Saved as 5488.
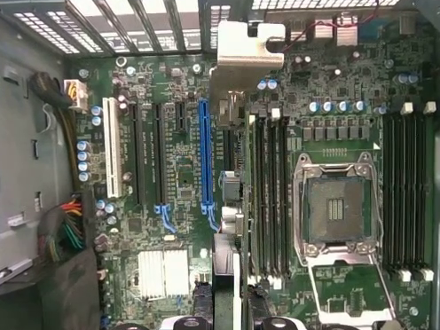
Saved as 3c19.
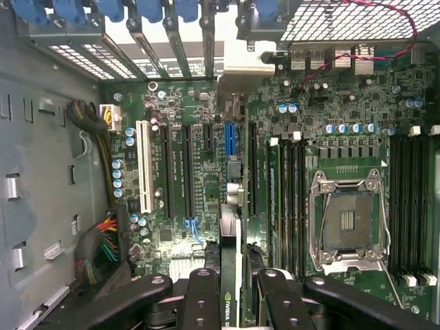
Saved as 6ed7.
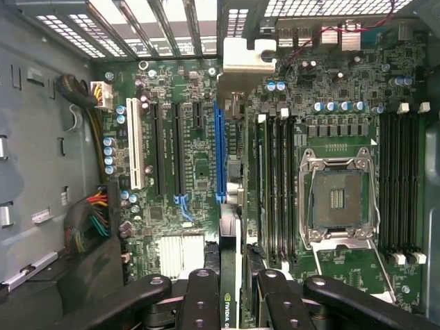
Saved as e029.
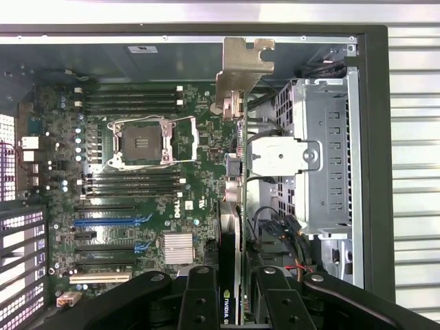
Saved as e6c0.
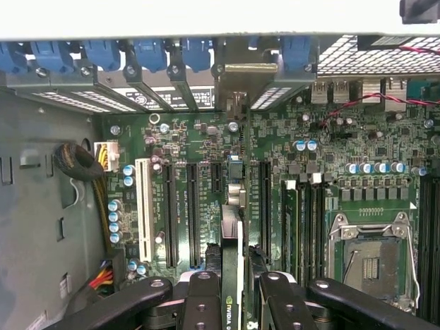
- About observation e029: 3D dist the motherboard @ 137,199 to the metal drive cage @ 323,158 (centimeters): 26.8
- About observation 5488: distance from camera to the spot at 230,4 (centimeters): 21.6
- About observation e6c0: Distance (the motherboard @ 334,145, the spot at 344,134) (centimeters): 1.4
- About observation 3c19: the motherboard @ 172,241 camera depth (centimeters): 26.8
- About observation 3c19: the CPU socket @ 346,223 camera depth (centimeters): 27.1
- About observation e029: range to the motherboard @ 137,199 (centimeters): 40.4
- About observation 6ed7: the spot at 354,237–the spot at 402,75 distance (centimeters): 16.9
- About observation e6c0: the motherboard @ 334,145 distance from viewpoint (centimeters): 24.0
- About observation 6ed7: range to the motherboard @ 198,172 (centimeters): 27.3
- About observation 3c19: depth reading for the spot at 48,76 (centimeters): 17.7
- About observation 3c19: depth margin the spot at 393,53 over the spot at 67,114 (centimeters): 5.5
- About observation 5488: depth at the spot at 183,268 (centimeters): 31.2
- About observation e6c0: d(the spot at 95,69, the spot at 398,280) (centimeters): 29.0
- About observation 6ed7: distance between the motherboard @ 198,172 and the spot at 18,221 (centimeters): 15.1
